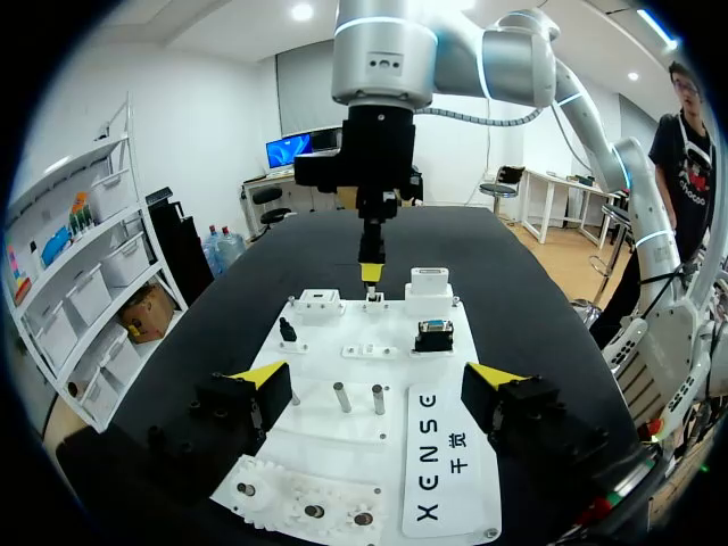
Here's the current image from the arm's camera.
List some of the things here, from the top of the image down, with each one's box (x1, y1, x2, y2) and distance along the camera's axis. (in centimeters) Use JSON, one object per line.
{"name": "computer monitor", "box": [266, 133, 313, 169], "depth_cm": 255.4}
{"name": "black stool", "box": [479, 166, 524, 217], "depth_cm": 172.2}
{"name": "black stool", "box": [251, 187, 291, 241], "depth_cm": 206.1}
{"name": "plastic water bottle", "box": [201, 225, 224, 279], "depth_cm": 164.0}
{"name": "plastic water bottle", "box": [217, 226, 246, 270], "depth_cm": 168.1}
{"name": "metal peg", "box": [333, 382, 351, 413], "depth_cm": 16.9}
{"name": "metal peg", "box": [372, 384, 384, 415], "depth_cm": 16.6}

